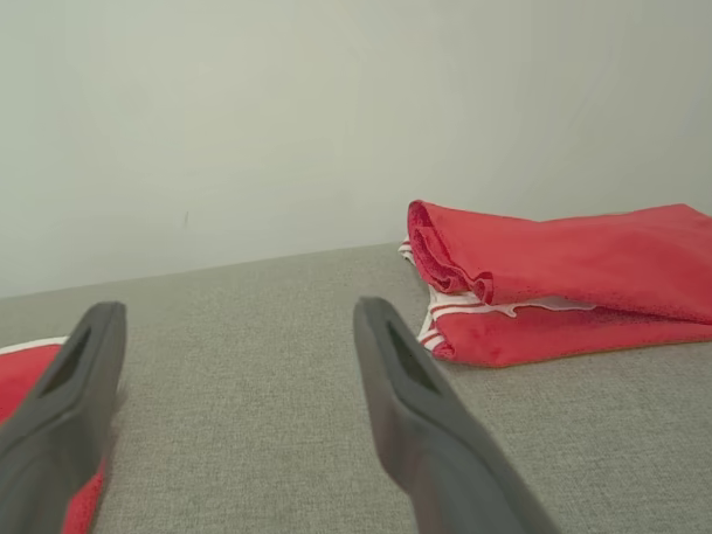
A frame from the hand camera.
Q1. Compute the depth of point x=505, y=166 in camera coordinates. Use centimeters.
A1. around 65.8 centimeters

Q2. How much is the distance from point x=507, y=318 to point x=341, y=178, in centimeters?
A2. around 35.6 centimeters

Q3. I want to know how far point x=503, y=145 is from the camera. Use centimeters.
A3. around 65.0 centimeters

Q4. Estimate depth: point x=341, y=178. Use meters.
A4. around 0.648 meters

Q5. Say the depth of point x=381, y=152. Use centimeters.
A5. around 64.2 centimeters

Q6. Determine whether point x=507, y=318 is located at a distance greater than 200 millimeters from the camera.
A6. yep

